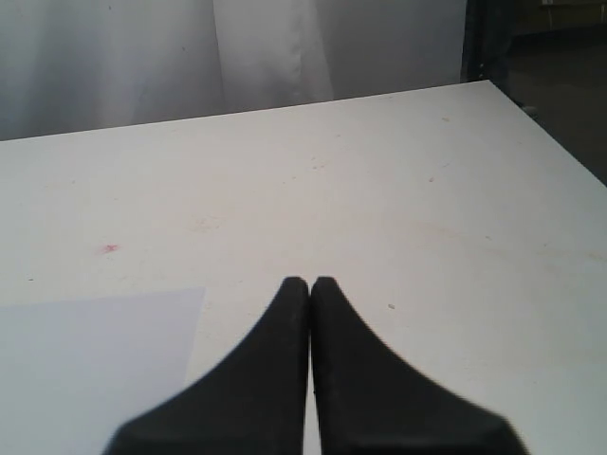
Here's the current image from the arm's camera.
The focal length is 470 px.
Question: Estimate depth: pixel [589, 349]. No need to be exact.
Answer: Around 0.31 m.

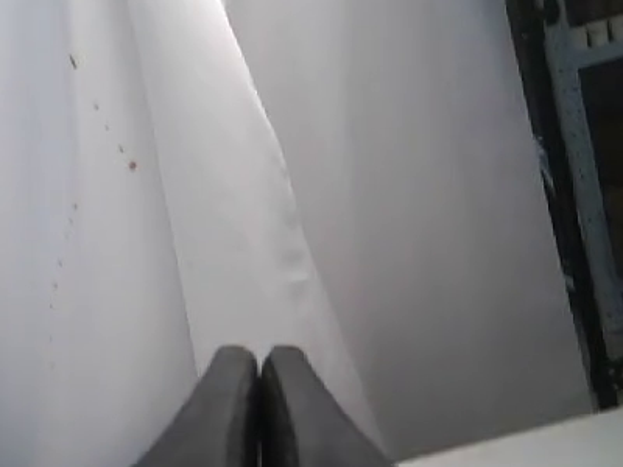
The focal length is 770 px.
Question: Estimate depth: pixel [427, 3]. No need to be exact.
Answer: Around 0.81 m.

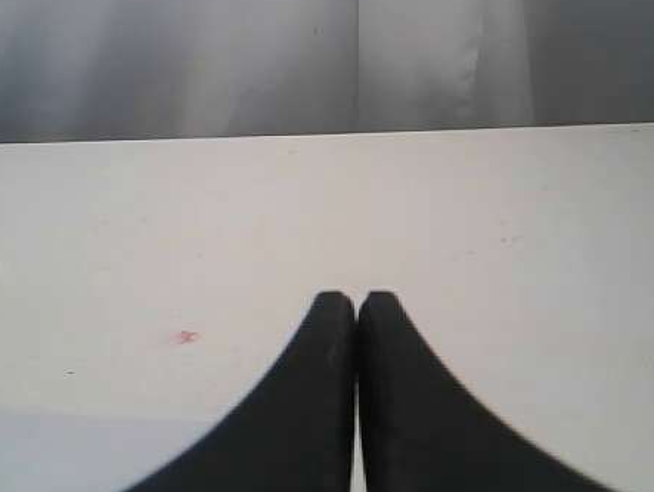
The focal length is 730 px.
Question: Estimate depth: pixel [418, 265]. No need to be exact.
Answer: Around 0.50 m.

